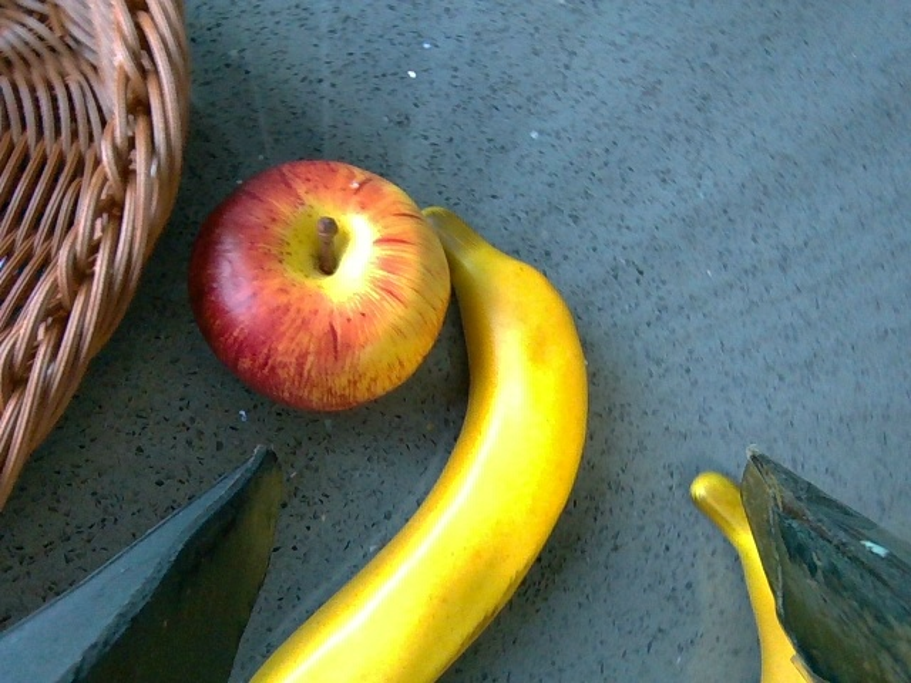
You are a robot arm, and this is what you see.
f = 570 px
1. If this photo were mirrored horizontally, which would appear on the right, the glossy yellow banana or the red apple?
The red apple
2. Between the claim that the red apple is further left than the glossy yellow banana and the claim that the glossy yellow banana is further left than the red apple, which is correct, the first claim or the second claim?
The first claim
